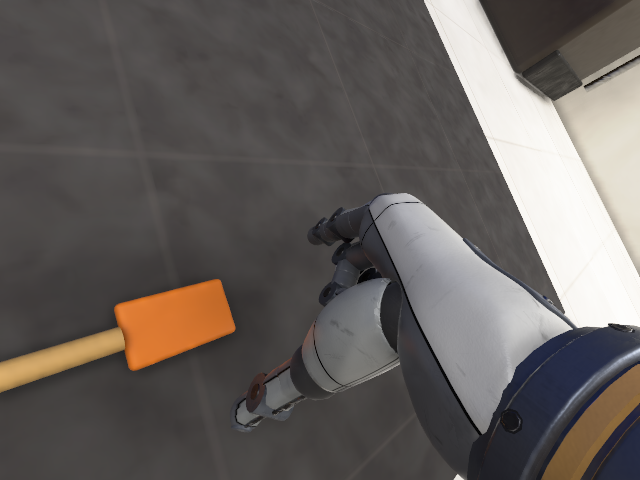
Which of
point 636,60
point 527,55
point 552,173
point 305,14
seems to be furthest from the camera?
point 636,60

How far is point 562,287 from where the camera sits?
0.71 metres

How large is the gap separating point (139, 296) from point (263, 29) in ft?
0.98

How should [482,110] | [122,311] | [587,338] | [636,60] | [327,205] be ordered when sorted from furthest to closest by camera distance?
[636,60]
[482,110]
[327,205]
[122,311]
[587,338]

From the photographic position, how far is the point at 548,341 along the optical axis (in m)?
0.07

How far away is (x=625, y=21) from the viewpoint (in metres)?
1.14

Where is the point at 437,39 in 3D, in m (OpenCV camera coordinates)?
(0.272, -0.464, 0.726)

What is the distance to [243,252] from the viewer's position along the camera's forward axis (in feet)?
0.75

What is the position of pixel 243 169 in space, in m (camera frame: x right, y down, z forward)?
(-0.062, -0.057, 0.253)

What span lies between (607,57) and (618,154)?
1.623ft

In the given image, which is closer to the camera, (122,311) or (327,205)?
(122,311)

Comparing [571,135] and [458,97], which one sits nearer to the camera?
[458,97]

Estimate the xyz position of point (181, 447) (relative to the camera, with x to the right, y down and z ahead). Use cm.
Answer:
(-7.3, 11.0, 16.6)

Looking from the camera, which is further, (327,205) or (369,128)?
(369,128)

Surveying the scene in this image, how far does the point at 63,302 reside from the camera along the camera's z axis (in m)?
0.16

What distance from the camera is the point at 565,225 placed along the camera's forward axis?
943 mm

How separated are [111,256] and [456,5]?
1.28 metres

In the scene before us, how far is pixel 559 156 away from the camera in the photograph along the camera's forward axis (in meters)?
1.30

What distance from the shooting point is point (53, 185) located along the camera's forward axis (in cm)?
17.0

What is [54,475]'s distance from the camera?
0.14m

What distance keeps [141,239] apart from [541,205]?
38.03 inches

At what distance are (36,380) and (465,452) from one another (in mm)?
176

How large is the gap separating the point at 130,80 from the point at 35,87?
2.15 inches
